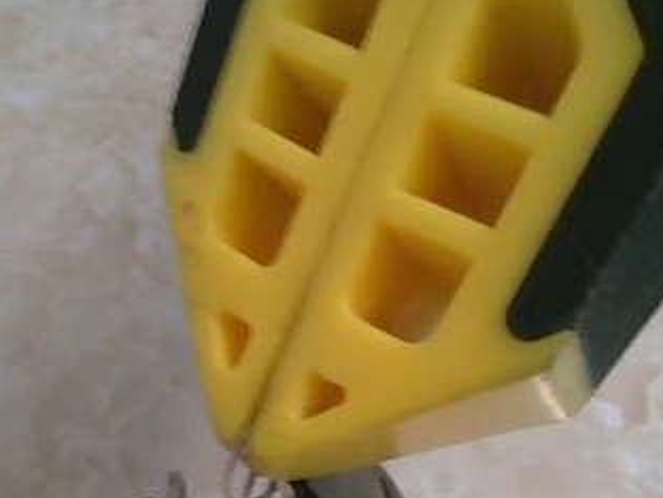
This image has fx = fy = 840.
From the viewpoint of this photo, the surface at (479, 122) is 8.0 cm away.
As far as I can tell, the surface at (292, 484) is 10.6 cm from the camera.
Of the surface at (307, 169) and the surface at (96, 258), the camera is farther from the surface at (96, 258).
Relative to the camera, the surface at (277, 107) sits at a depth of 9.5 cm.
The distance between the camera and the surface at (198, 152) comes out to 9.5 cm.
